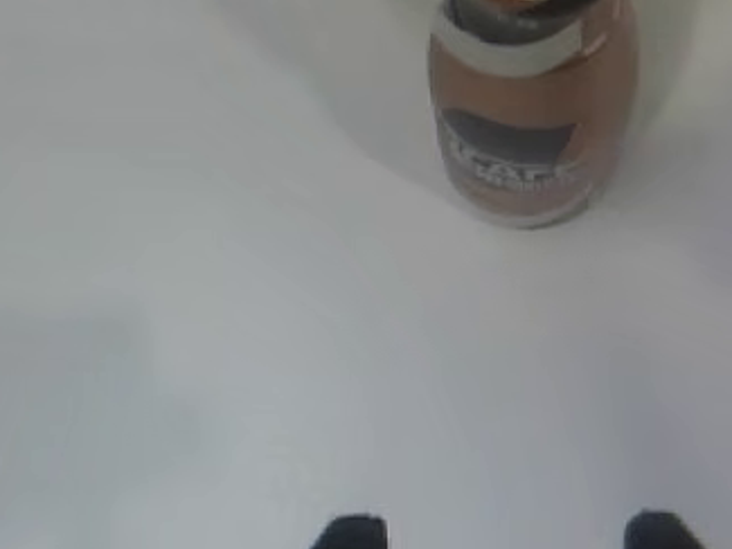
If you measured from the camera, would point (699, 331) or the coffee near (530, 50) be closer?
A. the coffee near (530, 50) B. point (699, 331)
A
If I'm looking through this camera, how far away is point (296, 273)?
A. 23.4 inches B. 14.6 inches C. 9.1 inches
B
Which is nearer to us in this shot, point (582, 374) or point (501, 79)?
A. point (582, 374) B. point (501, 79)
B
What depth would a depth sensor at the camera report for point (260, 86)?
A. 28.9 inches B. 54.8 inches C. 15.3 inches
C
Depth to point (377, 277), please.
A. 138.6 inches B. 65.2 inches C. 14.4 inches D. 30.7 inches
C
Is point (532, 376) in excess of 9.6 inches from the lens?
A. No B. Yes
B
